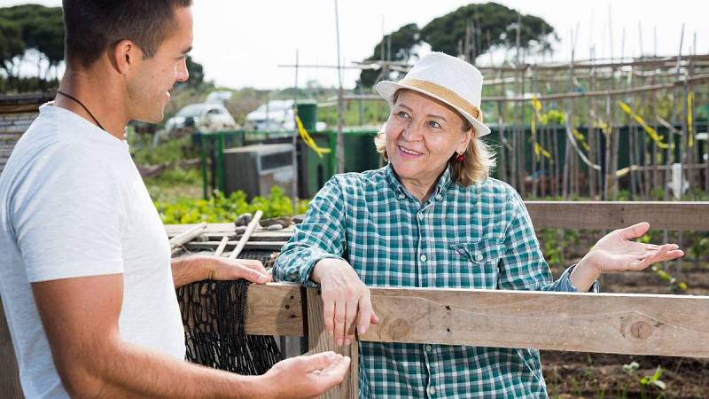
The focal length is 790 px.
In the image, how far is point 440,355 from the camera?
7.05 ft

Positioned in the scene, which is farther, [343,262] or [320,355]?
[343,262]

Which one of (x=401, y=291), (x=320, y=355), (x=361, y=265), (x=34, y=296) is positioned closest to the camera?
(x=34, y=296)

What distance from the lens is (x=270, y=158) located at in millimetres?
11094

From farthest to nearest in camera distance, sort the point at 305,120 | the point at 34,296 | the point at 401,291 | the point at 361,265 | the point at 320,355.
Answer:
the point at 305,120
the point at 361,265
the point at 401,291
the point at 320,355
the point at 34,296

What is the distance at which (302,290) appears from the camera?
6.12 ft

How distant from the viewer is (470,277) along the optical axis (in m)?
2.22

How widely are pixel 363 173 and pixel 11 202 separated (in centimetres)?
134

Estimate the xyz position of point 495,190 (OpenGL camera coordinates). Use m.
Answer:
(0.42, 0.03, -2.37)

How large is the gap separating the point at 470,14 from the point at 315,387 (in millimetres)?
40549

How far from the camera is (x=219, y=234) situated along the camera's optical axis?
3.24m

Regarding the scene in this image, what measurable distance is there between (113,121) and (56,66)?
32.4 meters

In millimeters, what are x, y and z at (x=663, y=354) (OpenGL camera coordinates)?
(648, -324, -1663)

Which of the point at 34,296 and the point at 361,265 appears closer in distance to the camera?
the point at 34,296

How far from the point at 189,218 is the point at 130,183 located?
5794 mm

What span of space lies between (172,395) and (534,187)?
7649 mm

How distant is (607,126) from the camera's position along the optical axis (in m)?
8.05

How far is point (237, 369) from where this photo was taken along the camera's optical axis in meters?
1.94

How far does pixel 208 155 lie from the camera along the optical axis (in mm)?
13719

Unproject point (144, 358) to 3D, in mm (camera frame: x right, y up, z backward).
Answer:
(-326, -247, -1233)

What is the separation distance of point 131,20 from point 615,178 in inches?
268

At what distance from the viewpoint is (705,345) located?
5.36 feet

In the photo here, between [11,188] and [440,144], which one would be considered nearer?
[11,188]
